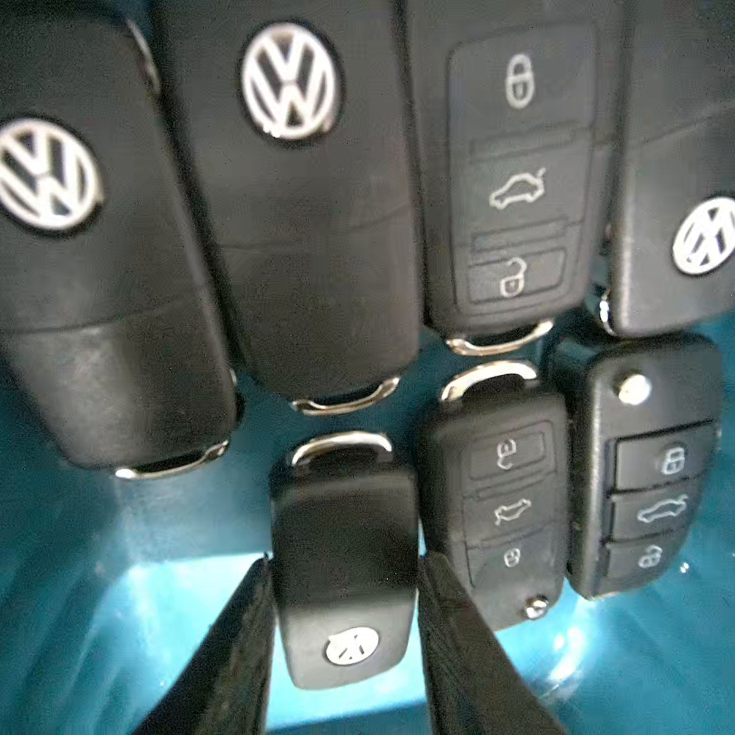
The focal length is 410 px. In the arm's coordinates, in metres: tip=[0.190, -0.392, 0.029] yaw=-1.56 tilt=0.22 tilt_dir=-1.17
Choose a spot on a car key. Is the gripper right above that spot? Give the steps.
Car key: pixel (342, 591)
Where the gripper would land: (347, 584)
Offset right in the picture ≈ -0.002 m
Offset up in the picture ≈ 0.006 m
Picture right, in the arm's axes = (cos(yaw), sin(yaw)) = (cos(-1.56), sin(-1.56)) = (0.011, -1.000)
Picture up, in the arm's axes = (-sin(yaw), cos(yaw)) = (1.000, 0.011)
Move = offset right · picture right + offset up · picture up = -0.002 · (0.011, -1.000) + 0.006 · (1.000, 0.011) = (0.006, 0.002) m
New position = tip + move = (0.190, -0.392) + (0.006, 0.002) = (0.196, -0.390) m
Length of the move = √(0.006² + 0.002²) = 0.006 m
Lined up (within 0.02 m)? 0.006 < 0.02, so yes
